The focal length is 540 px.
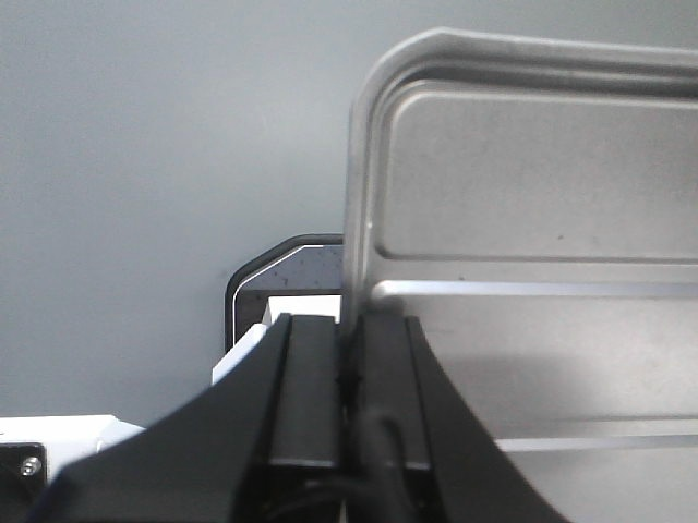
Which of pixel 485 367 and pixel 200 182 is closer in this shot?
pixel 485 367

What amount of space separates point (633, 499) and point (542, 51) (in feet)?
0.444

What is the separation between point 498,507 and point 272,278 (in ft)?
2.460

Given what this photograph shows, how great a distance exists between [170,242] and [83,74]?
335 mm

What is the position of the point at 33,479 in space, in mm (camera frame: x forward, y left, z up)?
(346, 194, -156)

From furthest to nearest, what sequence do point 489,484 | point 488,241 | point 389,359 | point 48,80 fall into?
point 48,80 > point 488,241 > point 389,359 > point 489,484

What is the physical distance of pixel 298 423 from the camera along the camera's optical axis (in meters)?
0.089

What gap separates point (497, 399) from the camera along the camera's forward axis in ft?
0.489

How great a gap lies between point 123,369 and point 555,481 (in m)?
0.999

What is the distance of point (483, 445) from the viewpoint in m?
0.080

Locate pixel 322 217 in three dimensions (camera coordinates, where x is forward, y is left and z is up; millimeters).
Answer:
(1029, 26, 40)

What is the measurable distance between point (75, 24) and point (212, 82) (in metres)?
0.252

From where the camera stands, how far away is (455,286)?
139mm

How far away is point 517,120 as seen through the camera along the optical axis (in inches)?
5.13

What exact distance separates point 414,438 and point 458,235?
0.066 m

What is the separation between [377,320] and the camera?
11.7 cm

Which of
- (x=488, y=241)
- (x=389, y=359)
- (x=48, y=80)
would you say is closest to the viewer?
(x=389, y=359)

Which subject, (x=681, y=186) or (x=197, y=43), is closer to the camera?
(x=681, y=186)

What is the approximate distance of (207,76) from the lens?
979 millimetres

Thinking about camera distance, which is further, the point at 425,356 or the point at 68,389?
the point at 68,389

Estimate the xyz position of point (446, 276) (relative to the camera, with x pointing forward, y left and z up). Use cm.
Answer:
(13.8, -2.9, -1.0)

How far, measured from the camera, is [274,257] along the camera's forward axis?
0.808 m

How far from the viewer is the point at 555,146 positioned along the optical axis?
0.438ft
